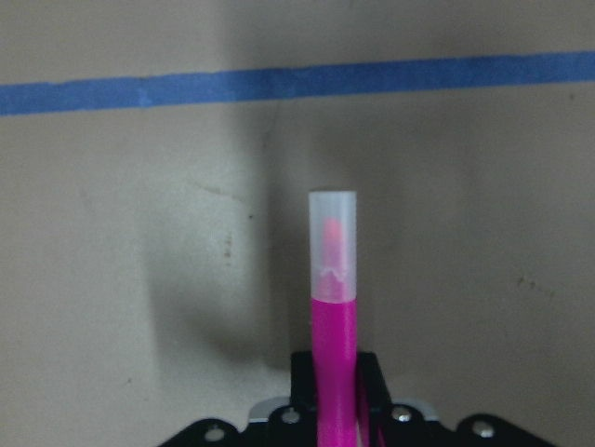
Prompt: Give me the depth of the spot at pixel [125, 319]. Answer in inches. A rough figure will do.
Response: The spot at pixel [125, 319] sits about 6 in away.

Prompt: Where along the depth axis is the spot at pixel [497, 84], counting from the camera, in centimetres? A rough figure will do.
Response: It's about 15 cm away.

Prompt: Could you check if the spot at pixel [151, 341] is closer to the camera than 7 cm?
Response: No

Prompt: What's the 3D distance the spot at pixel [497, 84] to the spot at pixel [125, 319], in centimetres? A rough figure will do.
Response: It comes to 15 cm.

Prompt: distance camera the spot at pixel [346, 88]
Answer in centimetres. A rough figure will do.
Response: About 15 cm from the camera.

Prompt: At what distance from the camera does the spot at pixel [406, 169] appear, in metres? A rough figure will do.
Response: Roughly 0.15 m from the viewpoint.

